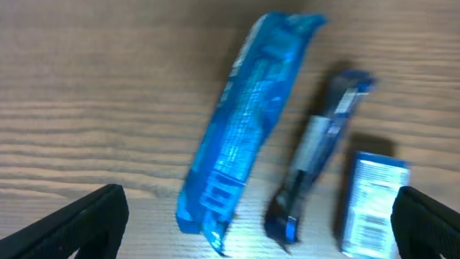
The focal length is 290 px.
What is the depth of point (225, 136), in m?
0.20
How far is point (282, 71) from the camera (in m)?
0.21
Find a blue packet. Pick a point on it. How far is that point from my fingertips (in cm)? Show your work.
Where the fingertips would meet: pixel (254, 201), depth ≈ 9.5 cm
Blue packet: pixel (271, 54), depth ≈ 20.4 cm
Forward = object depth - fingertip depth = 20.4 - 9.5 = 10.9 cm
Right of the fingertips ≈ 1.1 cm
Down from the fingertips ≈ -6.5 cm
Total distance = √(forward² + right² + down²) = √(10.9² + 1.1² + (-6.5)²) = 12.7 cm
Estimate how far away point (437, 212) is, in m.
0.07
